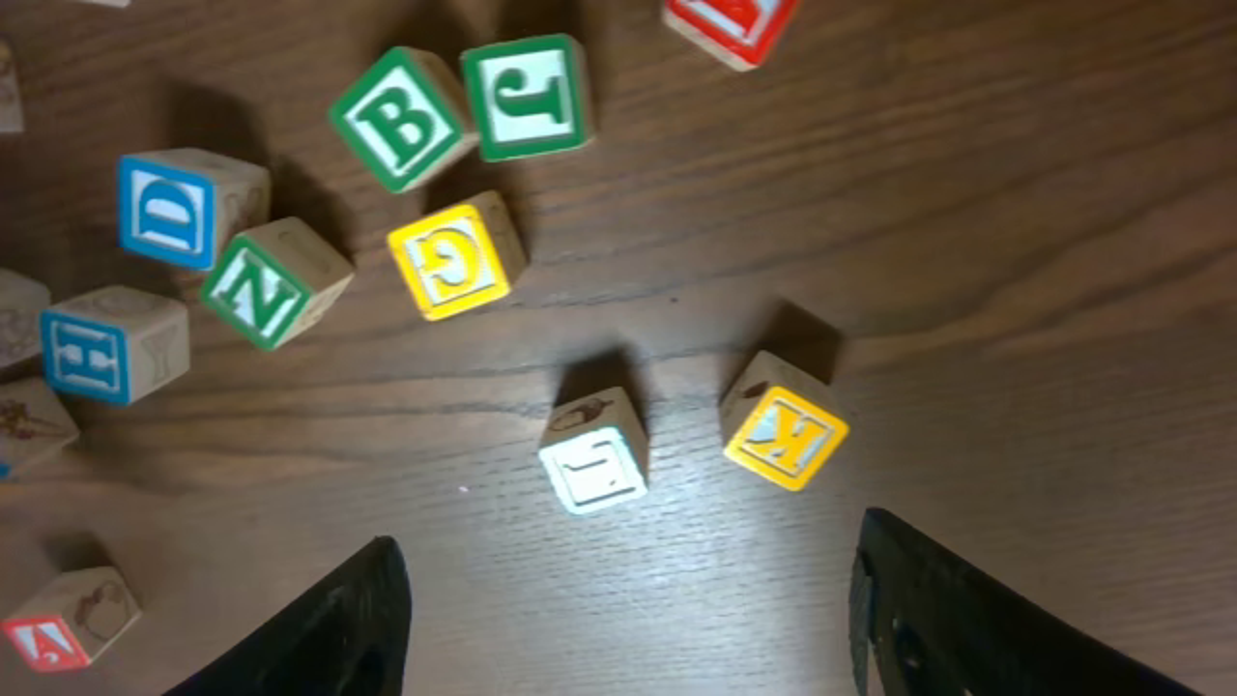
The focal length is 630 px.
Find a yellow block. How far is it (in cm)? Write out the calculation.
Location: (787, 437)
Edge pixels: (748, 414), (822, 464)
Size in pixels = sqrt((822 - 748)^2 + (464 - 414)^2) = 89 px
True size ≈ 3.0 cm
Depth = focal length * true size / size in pixels = 630 * 3.0 / 89 = 21.2 cm
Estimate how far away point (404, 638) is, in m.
0.097
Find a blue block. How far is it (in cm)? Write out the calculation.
Location: (169, 213)
Edge pixels: (168, 167), (168, 261)
Size in pixels = 261 - 167 = 94 px
True size ≈ 3.0 cm
Depth = focal length * true size / size in pixels = 630 * 3.0 / 94 = 20.1 cm
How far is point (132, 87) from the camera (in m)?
0.209
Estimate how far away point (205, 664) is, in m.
0.307
